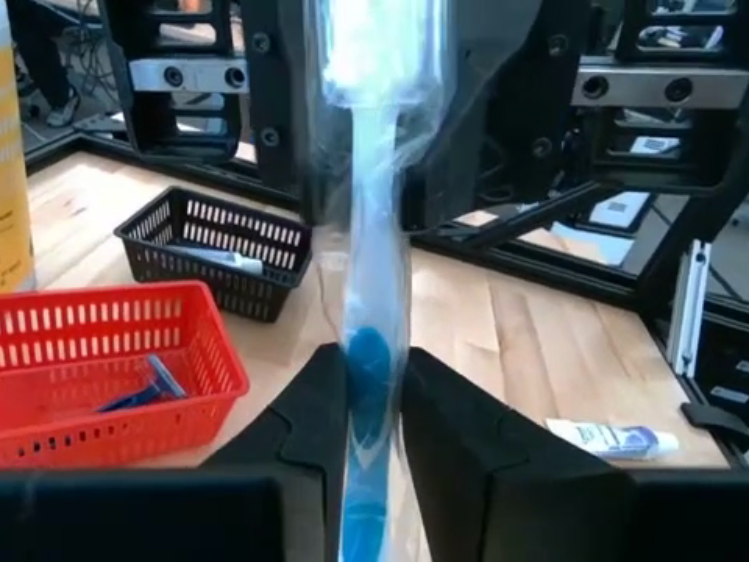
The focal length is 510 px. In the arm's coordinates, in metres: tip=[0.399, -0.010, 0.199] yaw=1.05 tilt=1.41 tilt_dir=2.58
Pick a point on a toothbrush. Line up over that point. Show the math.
Toothbrush: pixel (369, 234)
Spot straight below the gripper: (375, 374)
Error right in the picture ≈ -0.010 m
Error up in the picture ≈ 0.003 m
Picture right, in the arm's axes = (cos(yaw), sin(yaw)) = (cos(1.05), sin(1.05)) = (0.498, 0.867)
Picture up, in the arm's axes = (-sin(yaw), cos(yaw)) = (-0.867, 0.498)
Move = error right · picture right + error up · picture up = -0.010 · (0.498, 0.867) + 0.003 · (-0.867, 0.498) = (-0.008, -0.007) m
Goal = tip + move = (0.399, -0.010) + (-0.008, -0.007) = (0.391, -0.017) m
Distance to move = √((-0.008)² + (-0.007)²) = 0.011 m
Already lined up (within 0.02 m)? 0.011 < 0.02, so yes
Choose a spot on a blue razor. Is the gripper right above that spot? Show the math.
Blue razor: pixel (163, 380)
Spot straight below the gripper: (375, 374)
Error right in the picture ≈ -0.079 m
Error up in the picture ≈ 0.175 m
Picture right, in the arm's axes = (cos(yaw), sin(yaw)) = (cos(1.05), sin(1.05)) = (0.498, 0.867)
Picture up, in the arm's axes = (-sin(yaw), cos(yaw)) = (-0.867, 0.498)
Move = error right · picture right + error up · picture up = -0.079 · (0.498, 0.867) + 0.175 · (-0.867, 0.498) = (-0.191, 0.019) m
Goal = tip + move = (0.399, -0.010) + (-0.191, 0.019) = (0.208, 0.009) m
Distance to move = √((-0.191)² + 0.019²) = 0.192 m
Lined up (within 0.02 m)? 0.192 ≥ 0.02, so no
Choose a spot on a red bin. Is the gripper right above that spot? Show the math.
Red bin: pixel (75, 375)
Spot straight below the gripper: (375, 374)
Error right in the picture ≈ -0.139 m
Error up in the picture ≈ 0.181 m
Picture right, in the arm's axes = (cos(yaw), sin(yaw)) = (cos(1.05), sin(1.05)) = (0.498, 0.867)
Picture up, in the arm's axes = (-sin(yaw), cos(yaw)) = (-0.867, 0.498)
Move = error right · picture right + error up · picture up = -0.139 · (0.498, 0.867) + 0.181 · (-0.867, 0.498) = (-0.226, -0.030) m
Goal = tip + move = (0.399, -0.010) + (-0.226, -0.030) = (0.173, -0.040) m
Distance to move = √((-0.226)² + (-0.030)²) = 0.228 m
Lined up (within 0.02 m)? 0.228 ≥ 0.02, so no
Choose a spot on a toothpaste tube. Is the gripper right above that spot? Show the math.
Toothpaste tube: pixel (614, 441)
Spot straight below the gripper: (375, 374)
Error right in the picture ≈ 0.263 m
Error up in the picture ≈ 0.198 m (measured parallel to the ground, though from here the point appears below the landing spot)
Picture right, in the arm's axes = (cos(yaw), sin(yaw)) = (cos(1.05), sin(1.05)) = (0.498, 0.867)
Picture up, in the arm's axes = (-sin(yaw), cos(yaw)) = (-0.867, 0.498)
Move = error right · picture right + error up · picture up = 0.263 · (0.498, 0.867) + 0.198 · (-0.867, 0.498) = (-0.041, 0.327) m
Goal = tip + move = (0.399, -0.010) + (-0.041, 0.327) = (0.358, 0.317) m
Distance to move = √((-0.041)² + 0.327²) = 0.330 m
Lined up (within 0.02 m)? 0.330 ≥ 0.02, so no
